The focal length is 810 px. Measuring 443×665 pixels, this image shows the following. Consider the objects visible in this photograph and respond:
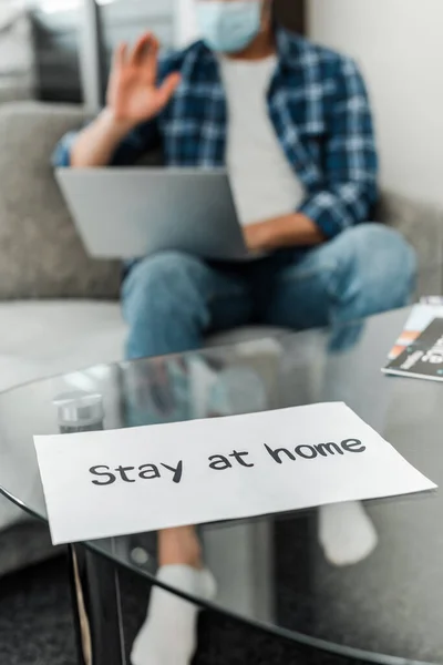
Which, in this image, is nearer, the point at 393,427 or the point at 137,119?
the point at 393,427

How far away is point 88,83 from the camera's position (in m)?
2.36

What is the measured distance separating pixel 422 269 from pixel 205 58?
594mm

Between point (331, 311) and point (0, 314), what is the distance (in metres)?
0.60

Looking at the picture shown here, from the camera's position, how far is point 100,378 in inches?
35.1

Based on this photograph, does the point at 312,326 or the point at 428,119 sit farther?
the point at 428,119

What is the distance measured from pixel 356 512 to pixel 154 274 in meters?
0.73

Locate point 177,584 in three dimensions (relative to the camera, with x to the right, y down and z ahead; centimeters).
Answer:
(-3, 15, 48)

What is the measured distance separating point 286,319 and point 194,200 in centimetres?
36

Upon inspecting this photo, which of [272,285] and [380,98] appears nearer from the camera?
[272,285]

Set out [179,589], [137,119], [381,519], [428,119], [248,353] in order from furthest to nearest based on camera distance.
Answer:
[428,119] > [137,119] > [248,353] > [381,519] > [179,589]

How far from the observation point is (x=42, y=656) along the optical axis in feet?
3.51

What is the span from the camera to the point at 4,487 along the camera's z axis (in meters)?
0.61

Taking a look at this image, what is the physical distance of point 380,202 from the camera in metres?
1.57

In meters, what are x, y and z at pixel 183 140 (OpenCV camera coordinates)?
(-0.07, -0.37, 1.57)

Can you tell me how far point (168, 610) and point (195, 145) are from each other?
1048 mm

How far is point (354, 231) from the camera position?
134 centimetres

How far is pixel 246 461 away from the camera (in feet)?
2.05

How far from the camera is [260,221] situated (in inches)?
58.5

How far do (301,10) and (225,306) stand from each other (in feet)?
3.72

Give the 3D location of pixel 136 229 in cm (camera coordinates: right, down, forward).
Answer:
(-13, -16, 128)

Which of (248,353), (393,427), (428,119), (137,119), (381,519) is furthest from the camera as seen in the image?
(428,119)

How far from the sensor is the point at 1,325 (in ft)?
4.60
